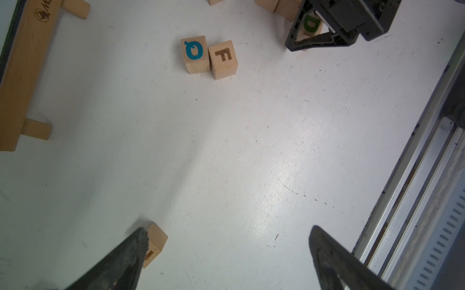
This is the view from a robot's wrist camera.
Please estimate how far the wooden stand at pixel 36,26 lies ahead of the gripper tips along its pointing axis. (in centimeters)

Close to 12.8cm.

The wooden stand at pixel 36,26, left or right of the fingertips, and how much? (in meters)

Best guess: 0.190m left.

